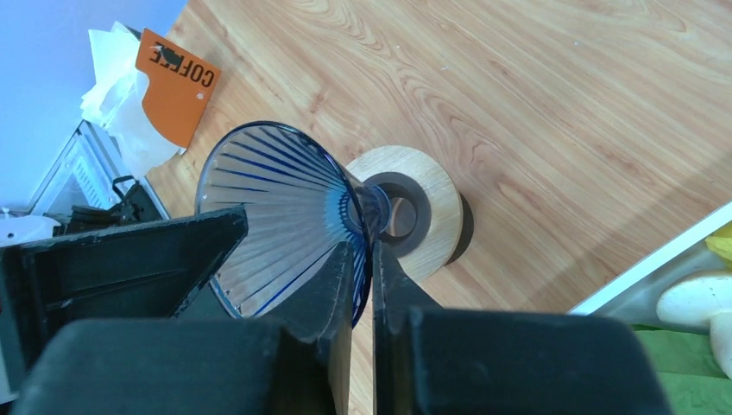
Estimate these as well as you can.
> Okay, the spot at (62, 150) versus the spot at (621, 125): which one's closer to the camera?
the spot at (621, 125)
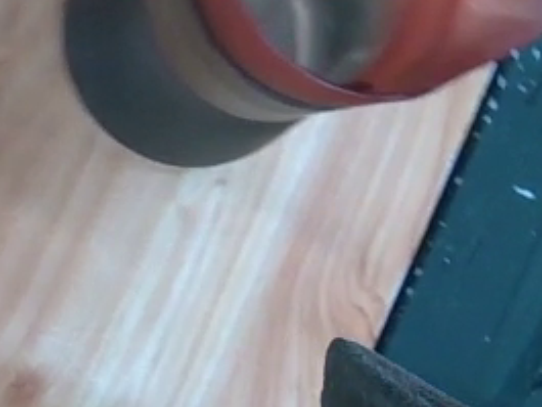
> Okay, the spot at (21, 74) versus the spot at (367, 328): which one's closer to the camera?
the spot at (21, 74)
